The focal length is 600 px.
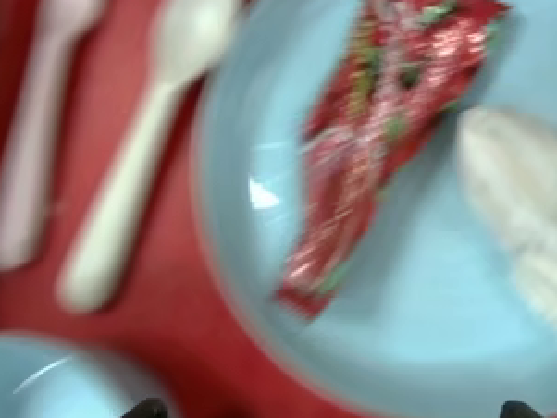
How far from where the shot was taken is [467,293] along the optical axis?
219 mm

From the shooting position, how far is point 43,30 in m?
0.273

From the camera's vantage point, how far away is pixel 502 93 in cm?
21.6

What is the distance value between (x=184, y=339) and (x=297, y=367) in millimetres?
58

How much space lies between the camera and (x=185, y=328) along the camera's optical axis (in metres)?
0.256

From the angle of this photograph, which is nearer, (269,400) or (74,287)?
(269,400)

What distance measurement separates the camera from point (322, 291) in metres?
0.219

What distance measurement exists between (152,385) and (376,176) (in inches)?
5.07

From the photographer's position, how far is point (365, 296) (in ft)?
0.756

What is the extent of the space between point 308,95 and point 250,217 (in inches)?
2.11

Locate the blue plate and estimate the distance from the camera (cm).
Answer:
[467, 337], 21.8 cm

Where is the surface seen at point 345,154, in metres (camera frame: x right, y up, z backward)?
(0.025, 0.020, -0.223)

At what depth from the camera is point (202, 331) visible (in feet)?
0.832

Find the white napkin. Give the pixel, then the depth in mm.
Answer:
(543,228), 188 mm

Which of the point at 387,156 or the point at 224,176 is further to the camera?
the point at 224,176

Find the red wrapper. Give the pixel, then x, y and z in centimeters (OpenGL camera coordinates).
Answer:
(383, 117), at (3.9, 3.4, -22.0)

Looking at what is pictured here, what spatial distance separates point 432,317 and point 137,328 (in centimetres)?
12.5

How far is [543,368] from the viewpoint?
203 mm

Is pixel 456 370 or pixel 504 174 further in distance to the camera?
pixel 456 370

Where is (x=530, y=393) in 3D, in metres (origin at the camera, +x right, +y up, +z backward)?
(0.087, -0.064, -0.200)
